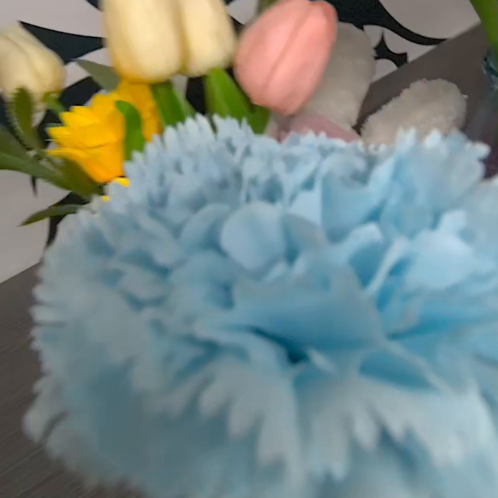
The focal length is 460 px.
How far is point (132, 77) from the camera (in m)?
0.194
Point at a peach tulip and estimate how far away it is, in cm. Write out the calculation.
Position in the image: (284, 47)
Edges: (241, 36), (326, 65)
Apparent span = sqrt((326 - 241)^2 + (65 - 36)^2) = 90 px
True span ≈ 3.5 cm
Depth = focal length * true span / apparent span = 460 * 3.5 / 90 = 17.9 cm
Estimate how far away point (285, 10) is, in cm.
17.5
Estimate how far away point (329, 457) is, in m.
0.042
